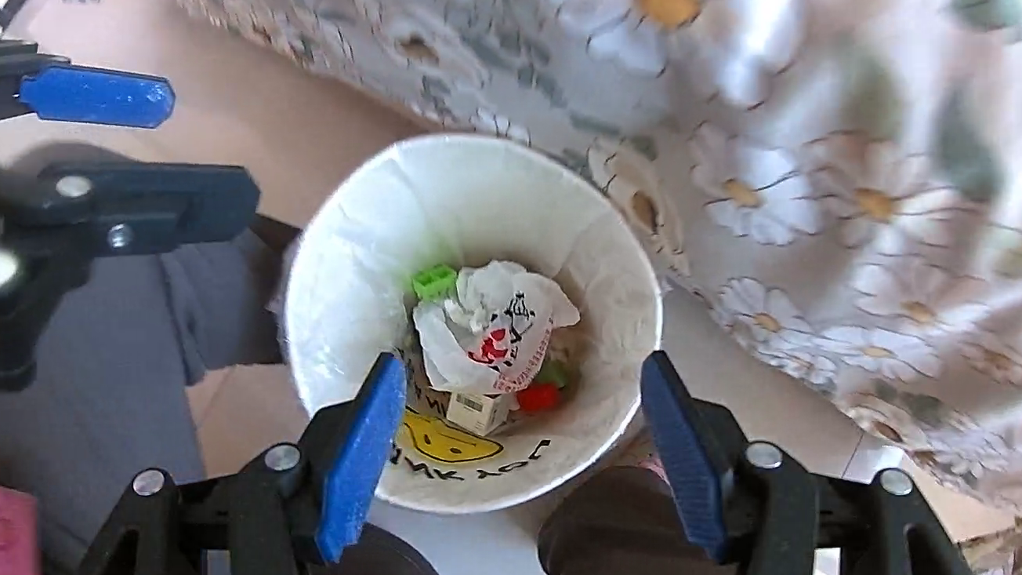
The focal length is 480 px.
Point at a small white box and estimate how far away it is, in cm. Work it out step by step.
Pixel: (476, 413)
Opposite edges: (445, 414), (508, 416)
Size in the image = √((508 - 445)² + (416 - 414)²) = 63 px
Real size ≈ 6.2 cm
Depth = focal length · real size / size in the image = 480 · 6.2 / 63 = 47.2 cm
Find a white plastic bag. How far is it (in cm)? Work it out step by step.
Pixel: (484, 339)
Opposite edges: (429, 380), (552, 280)
Size in the image = √((552 - 429)² + (380 - 280)²) = 159 px
Real size ≈ 15.3 cm
Depth = focal length · real size / size in the image = 480 · 15.3 / 159 = 46.2 cm
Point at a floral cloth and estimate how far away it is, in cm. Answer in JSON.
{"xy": [771, 5], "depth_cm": 10.4}
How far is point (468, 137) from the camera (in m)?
0.33
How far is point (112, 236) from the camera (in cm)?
6.4
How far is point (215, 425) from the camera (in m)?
0.56
